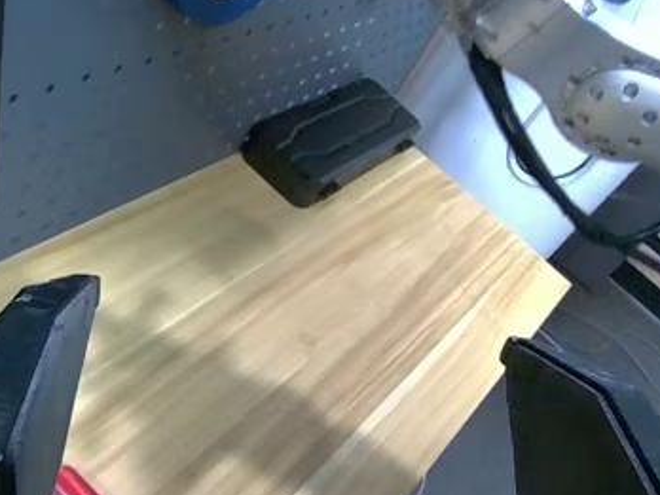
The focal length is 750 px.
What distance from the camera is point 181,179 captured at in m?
0.59

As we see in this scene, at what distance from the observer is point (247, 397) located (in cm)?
48.6

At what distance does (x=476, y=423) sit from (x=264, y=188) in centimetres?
91.7

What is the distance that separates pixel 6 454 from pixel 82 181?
0.41 metres

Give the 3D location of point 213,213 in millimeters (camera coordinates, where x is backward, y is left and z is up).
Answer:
(-603, 97, 27)

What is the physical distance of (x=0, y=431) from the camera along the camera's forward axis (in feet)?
0.26

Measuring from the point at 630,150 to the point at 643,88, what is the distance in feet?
0.11

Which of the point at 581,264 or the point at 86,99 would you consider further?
the point at 581,264

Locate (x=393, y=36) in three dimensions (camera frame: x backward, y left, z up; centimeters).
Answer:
(-77.7, -6.1, 21.2)

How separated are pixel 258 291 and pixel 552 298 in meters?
0.30

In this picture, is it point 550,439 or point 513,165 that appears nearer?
point 550,439

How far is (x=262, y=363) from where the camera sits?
514 millimetres

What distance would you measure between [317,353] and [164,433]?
5.61 inches

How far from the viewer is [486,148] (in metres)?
1.10

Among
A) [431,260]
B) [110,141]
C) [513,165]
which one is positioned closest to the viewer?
[110,141]

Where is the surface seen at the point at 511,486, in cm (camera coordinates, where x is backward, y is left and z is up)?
(-134.2, -32.2, -43.2)

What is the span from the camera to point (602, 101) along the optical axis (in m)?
0.34

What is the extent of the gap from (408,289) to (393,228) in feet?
0.24

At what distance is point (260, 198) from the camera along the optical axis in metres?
0.64

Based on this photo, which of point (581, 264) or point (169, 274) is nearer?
point (169, 274)

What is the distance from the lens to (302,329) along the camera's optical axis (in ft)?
1.82

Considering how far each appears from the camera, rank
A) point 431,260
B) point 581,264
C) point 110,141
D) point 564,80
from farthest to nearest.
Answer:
point 581,264
point 431,260
point 110,141
point 564,80

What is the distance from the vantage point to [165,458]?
427 mm
